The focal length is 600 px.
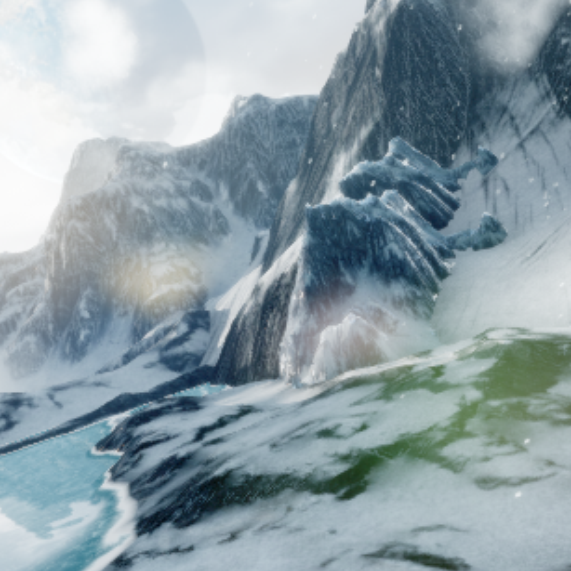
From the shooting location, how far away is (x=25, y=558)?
42.9 ft

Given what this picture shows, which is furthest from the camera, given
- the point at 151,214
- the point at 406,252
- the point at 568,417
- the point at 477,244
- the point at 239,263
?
the point at 151,214

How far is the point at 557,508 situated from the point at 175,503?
292 inches

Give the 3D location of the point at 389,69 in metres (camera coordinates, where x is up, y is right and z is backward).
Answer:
(15.51, 7.35, -44.23)

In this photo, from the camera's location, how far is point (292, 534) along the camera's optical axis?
9.01 m

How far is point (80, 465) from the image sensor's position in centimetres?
2199

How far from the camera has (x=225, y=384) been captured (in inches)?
1298

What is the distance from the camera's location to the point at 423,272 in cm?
2643

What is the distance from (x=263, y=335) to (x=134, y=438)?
371 inches

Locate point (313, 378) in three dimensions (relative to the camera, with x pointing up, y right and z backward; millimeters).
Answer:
(-3663, 1011, -23246)

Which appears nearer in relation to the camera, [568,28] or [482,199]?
[482,199]

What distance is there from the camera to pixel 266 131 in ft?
257

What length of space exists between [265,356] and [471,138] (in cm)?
2086

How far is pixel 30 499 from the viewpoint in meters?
19.0

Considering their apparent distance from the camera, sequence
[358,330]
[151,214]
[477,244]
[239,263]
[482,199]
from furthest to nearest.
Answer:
[151,214] → [239,263] → [482,199] → [477,244] → [358,330]

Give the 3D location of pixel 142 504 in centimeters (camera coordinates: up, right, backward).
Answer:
(-524, -344, -1378)

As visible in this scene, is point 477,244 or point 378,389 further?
point 477,244

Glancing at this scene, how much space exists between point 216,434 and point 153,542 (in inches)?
334

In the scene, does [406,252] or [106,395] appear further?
[106,395]

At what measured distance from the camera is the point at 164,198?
242 ft

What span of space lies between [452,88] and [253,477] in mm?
36836

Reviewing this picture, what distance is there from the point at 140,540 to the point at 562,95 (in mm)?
35130

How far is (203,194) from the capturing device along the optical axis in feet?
257
